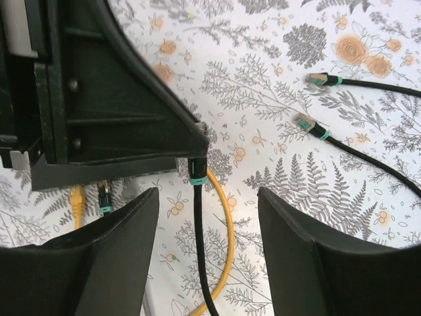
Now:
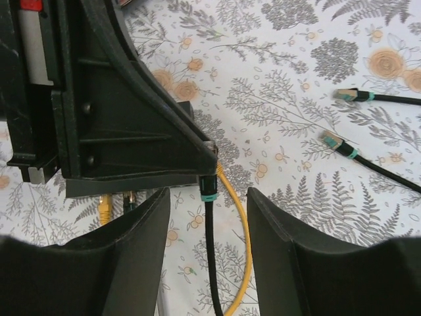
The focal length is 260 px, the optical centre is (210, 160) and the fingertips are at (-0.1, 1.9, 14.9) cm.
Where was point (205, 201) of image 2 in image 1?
[194, 185]
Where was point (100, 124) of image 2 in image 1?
[87, 103]
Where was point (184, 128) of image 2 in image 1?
[177, 108]
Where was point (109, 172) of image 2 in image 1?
[97, 156]
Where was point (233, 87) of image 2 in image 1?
[208, 71]
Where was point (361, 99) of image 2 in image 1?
[330, 83]
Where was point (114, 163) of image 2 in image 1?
[102, 147]
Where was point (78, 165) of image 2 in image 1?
[65, 149]
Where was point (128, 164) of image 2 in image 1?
[119, 147]
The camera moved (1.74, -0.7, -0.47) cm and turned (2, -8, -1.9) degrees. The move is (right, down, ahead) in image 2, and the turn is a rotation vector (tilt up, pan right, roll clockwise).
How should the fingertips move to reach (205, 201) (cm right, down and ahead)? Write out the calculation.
Match in image 1: (194, 185)
Lens distortion: small
Corrected for the turn = (194, 185) rotated by (-2, 8, 1.9) degrees = (229, 194)
Disparity in x = 229 - 205 = 24 px
Pixels from centre = 229 - 210 = 19 px
Depth = (focal length · move right - pixels from centre · move ahead) / disparity = (260 · 1.74 - 19 · (-0.47)) / 24 = (452.4 - (-8.93)) / 24 = 461.33 / 24 = 19.2 cm
Right of the camera = (x - centre x) · depth / focal length = (205 - 210) · 19.2 / 260 = -0.4 cm
Down from the camera = (y - centre y) · depth / focal length = (201 - 160) · 19.2 / 260 = 3.0 cm
Offset = (right, down, depth) - fingertips = (-0.4, 3.0, 19.2) - (-0.1, 1.9, 14.9) = (-0.3, 1.1, 4.3) cm
Between the fingers? no
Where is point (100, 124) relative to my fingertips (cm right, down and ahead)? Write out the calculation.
Match in image 1: (87, 103)
Lens distortion: small
Corrected for the turn = (87, 103) rotated by (-2, 8, 1.9) degrees = (131, 112)
Disparity in x = 131 - 100 = 31 px
Pixels from centre = 131 - 210 = -79 px
Depth = (focal length · move right - pixels from centre · move ahead) / disparity = (260 · 1.74 - (-79) · (-0.47)) / 31 = (452.4 - 37.13) / 31 = 415.27 / 31 = 13.4 cm
Right of the camera = (x - centre x) · depth / focal length = (100 - 210) · 13.4 / 260 = -5.7 cm
Down from the camera = (y - centre y) · depth / focal length = (124 - 160) · 13.4 / 260 = -1.9 cm
Offset = (right, down, depth) - fingertips = (-5.7, -1.9, 13.4) - (-0.1, 1.9, 14.9) = (-5.6, -3.8, -1.5) cm
Between the fingers? no
